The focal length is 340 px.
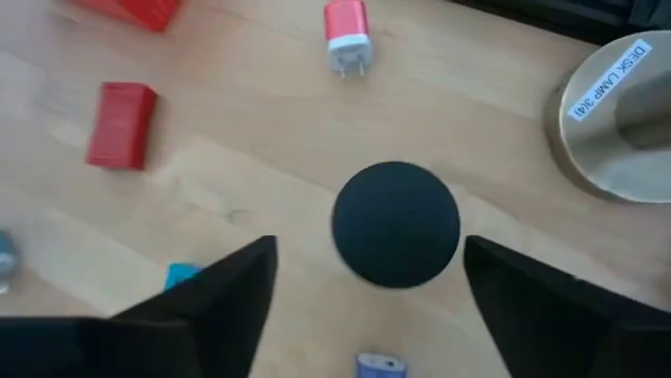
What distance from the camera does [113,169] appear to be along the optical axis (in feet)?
0.833

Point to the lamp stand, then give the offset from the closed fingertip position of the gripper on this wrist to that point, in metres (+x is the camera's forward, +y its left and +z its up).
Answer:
[619,116], offset (0.075, -0.145, 0.060)

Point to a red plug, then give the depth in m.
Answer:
(344, 32), 0.213 m

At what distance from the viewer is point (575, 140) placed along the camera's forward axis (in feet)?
0.635

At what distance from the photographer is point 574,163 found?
0.194m

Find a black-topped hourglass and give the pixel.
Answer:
(396, 223)

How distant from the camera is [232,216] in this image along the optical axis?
0.774 feet

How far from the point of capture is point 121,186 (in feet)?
0.824

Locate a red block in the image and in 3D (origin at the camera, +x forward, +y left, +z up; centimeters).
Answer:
(122, 126), at (24.0, 15.4, 4.6)

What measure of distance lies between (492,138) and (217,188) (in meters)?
0.191

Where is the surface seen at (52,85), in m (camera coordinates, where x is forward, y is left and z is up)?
(0.275, 0.234, 0.086)

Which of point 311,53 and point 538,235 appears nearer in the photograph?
point 538,235

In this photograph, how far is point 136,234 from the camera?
0.796 ft

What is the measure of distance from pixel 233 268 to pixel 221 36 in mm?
239

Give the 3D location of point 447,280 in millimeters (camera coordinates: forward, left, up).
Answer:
(210, -68, -56)

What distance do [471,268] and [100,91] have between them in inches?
11.89

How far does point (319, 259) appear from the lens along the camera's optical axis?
0.732ft

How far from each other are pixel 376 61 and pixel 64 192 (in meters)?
0.256

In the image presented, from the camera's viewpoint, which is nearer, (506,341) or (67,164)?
(506,341)

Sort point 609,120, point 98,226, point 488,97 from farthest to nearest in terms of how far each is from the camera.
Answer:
1. point 98,226
2. point 488,97
3. point 609,120

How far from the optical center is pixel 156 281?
9.24 inches
